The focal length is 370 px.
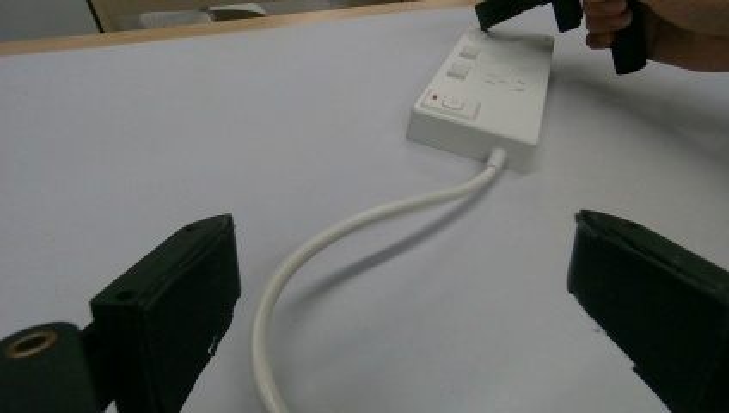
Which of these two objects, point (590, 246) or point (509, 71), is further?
point (509, 71)

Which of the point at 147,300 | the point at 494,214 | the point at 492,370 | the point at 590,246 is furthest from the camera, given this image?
the point at 494,214

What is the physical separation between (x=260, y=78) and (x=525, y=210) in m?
0.239

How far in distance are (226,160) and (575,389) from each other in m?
0.223

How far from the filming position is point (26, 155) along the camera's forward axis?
0.231 m

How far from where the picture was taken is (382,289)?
0.180m

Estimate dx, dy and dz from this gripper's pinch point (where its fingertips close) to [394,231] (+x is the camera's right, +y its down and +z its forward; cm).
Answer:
(0.7, 0.6, 9.3)

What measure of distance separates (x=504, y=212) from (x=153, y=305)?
0.661 feet

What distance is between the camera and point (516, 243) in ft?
0.677

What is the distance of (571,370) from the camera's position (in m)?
0.157

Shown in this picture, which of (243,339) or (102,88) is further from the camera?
(102,88)

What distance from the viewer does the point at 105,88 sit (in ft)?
0.961

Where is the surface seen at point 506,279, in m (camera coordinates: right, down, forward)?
(0.072, 0.037, 0.189)

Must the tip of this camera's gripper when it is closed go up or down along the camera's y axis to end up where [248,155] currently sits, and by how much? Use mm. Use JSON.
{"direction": "up", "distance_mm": 41}

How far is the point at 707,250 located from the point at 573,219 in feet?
0.244

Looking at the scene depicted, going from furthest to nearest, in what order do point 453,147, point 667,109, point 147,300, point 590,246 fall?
point 667,109, point 453,147, point 590,246, point 147,300

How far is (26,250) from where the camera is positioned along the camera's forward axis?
18.2cm

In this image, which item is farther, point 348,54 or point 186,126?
point 348,54

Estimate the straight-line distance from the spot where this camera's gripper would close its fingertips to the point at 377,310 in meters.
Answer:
0.071

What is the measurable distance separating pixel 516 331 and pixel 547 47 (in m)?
0.299

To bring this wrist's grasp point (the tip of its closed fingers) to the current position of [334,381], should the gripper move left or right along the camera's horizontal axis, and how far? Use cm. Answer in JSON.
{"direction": "left", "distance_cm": 2.2}

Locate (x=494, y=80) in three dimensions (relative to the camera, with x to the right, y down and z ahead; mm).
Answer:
(103, -101, 296)

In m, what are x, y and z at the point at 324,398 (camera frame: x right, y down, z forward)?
(-0.016, 0.074, 0.144)

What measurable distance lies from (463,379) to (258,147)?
0.187 m

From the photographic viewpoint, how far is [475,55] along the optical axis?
1.064 feet

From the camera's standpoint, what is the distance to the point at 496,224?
0.216 m

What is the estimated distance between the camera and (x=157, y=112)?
0.274 m
